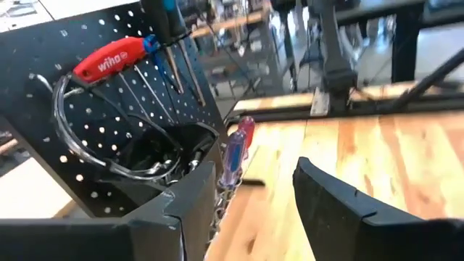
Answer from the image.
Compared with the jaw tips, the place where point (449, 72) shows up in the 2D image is higher.
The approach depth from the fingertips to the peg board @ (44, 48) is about 12.9 cm.
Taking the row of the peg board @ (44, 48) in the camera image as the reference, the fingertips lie below it.
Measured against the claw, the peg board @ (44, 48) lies left.
